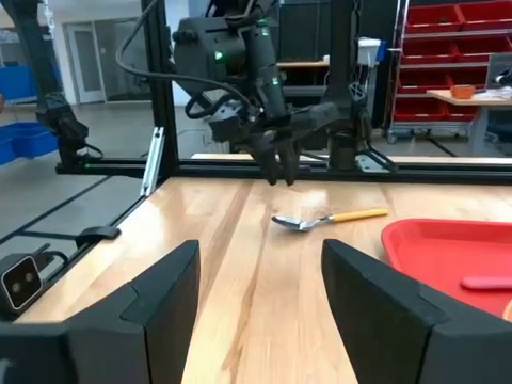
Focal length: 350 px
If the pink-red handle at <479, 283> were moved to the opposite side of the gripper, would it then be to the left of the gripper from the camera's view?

yes

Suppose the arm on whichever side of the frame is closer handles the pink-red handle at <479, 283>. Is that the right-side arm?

yes

